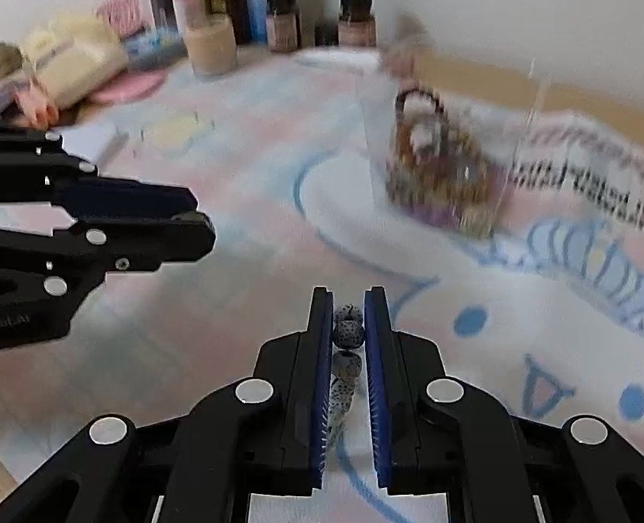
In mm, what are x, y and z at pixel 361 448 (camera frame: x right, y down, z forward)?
(15, 76, 178)

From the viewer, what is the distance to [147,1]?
1.583 ft

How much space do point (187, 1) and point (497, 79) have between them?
0.332 meters

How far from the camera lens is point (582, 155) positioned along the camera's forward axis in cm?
27.3

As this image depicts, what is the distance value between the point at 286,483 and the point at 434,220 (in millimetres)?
208

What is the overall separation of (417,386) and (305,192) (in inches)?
8.40

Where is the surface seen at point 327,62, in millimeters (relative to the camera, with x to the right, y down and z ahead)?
(4, -184, 409)

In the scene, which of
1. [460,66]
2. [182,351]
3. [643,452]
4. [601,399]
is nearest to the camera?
[643,452]

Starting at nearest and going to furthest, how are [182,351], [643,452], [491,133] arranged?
1. [643,452]
2. [182,351]
3. [491,133]

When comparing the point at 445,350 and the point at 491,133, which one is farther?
the point at 491,133

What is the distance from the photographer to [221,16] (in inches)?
15.86

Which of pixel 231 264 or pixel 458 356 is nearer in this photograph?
pixel 458 356

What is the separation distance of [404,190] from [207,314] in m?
0.128

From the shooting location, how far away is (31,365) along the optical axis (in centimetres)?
21.0

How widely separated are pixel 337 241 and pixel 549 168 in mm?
148

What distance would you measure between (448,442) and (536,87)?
391 millimetres

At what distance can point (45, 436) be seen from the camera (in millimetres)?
184

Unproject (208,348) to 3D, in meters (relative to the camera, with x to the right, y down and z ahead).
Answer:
(-0.054, 0.042, 0.216)

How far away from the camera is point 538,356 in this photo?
7.57 inches

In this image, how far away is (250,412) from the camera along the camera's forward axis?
0.076 m

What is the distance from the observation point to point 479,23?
0.390 metres

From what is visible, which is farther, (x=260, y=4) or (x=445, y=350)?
(x=260, y=4)

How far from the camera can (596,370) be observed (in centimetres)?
18.7
